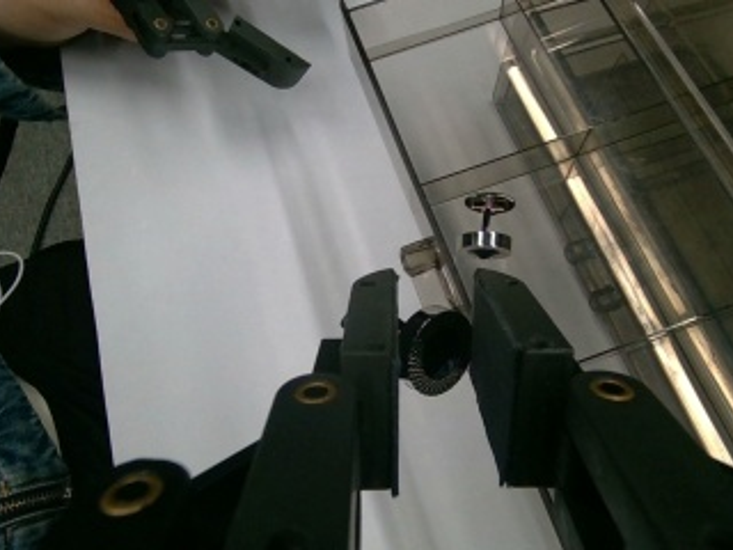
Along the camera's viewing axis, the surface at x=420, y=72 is 288 mm out.
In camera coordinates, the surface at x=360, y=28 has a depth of 301 mm.
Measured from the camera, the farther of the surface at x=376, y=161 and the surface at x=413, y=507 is the surface at x=376, y=161.
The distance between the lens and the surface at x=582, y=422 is 64 mm.
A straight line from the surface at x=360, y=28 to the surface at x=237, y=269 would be 166 mm long.
